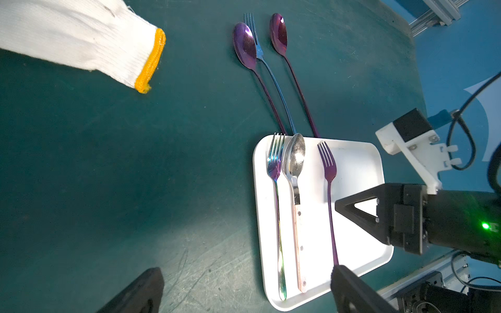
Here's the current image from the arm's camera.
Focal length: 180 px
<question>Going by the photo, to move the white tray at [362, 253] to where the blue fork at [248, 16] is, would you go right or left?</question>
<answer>Left</answer>
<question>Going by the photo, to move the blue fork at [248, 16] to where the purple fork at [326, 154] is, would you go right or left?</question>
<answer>Right</answer>
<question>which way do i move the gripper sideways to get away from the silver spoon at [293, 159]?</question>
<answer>Left</answer>
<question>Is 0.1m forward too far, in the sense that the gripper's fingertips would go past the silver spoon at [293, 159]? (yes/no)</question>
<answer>No</answer>
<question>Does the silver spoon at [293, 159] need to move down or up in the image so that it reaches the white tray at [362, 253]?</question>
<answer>Down</answer>
